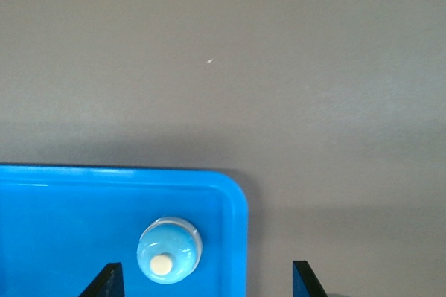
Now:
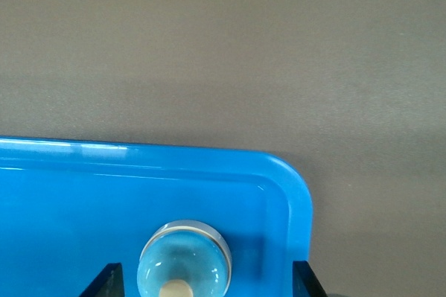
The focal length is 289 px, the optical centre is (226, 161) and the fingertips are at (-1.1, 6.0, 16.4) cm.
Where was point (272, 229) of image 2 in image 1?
[224, 221]
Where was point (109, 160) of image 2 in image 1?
[113, 179]
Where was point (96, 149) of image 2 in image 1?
[103, 172]
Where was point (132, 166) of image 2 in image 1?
[129, 183]
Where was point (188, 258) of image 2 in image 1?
[169, 241]
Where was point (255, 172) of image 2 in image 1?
[209, 185]
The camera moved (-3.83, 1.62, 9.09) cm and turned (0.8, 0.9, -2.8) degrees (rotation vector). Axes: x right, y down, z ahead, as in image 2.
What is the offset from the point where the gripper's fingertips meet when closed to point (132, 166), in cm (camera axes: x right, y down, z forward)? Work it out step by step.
Same point in image 1: (129, 183)
Lens distortion: small
Corrected for the turn = (129, 183) rotated by (-0.8, -0.9, 2.8) degrees = (123, 182)
Shift in y = 182 - 166 = 16 px
Pixels from centre = 182 - 161 = 21 px
Depth = (focal length * move down - pixels from centre * move ahead) / shift = (289 * 1.62 - 21 * 9.09) / 16 = (468.18 - 190.89) / 16 = 277.29 / 16 = 17.3 cm
Right of the camera = (x - centre x) * depth / focal length = (132 - 226) * 17.3 / 289 = -5.6 cm
Down from the camera = (y - centre y) * depth / focal length = (166 - 161) * 17.3 / 289 = 0.3 cm
From the fingertips = (right, down, depth) - fingertips = (-5.6, 0.3, 17.3) - (-1.1, 6.0, 16.4) = (-4.5, -5.7, 0.9) cm
Between the fingers? no
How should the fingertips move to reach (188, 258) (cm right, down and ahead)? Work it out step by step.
Same point in image 1: (169, 241)
Lens distortion: small
Corrected for the turn = (169, 241) rotated by (-0.8, -0.9, 2.8) degrees = (160, 243)
Shift in x = 160 - 188 = -28 px
Pixels from centre = 160 - 226 = -66 px
Depth = (focal length * move right - pixels from centre * move ahead) / shift = (289 * (-3.83) - (-66) * 9.09) / (-28) = (-1106.87 - (-599.94)) / (-28) = -506.93 / (-28) = 18.1 cm
Right of the camera = (x - centre x) * depth / focal length = (188 - 226) * 18.1 / 289 = -2.4 cm
Down from the camera = (y - centre y) * depth / focal length = (258 - 161) * 18.1 / 289 = 6.1 cm
From the fingertips = (right, down, depth) - fingertips = (-2.4, 6.1, 18.1) - (-1.1, 6.0, 16.4) = (-1.3, 0.1, 1.7) cm
Between the fingers? no
